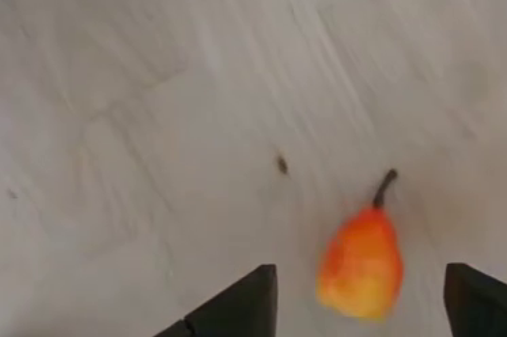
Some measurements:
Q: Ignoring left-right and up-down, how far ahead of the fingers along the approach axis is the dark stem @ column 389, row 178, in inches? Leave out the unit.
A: 2.0
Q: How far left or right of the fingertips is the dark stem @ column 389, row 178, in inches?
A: right 0.6
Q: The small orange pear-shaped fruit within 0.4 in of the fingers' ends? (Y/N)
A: N
